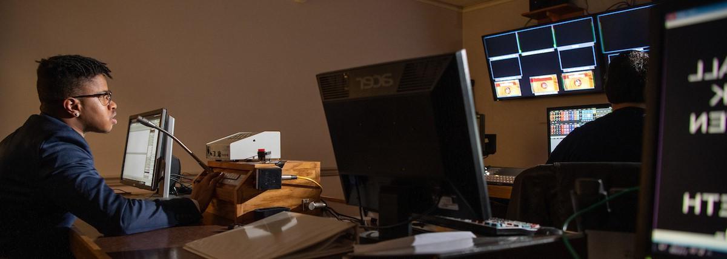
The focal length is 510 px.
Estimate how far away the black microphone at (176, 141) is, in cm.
194.2
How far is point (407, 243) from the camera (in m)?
0.828
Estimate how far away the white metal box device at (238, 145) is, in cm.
221.7
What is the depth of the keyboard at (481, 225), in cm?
106.2
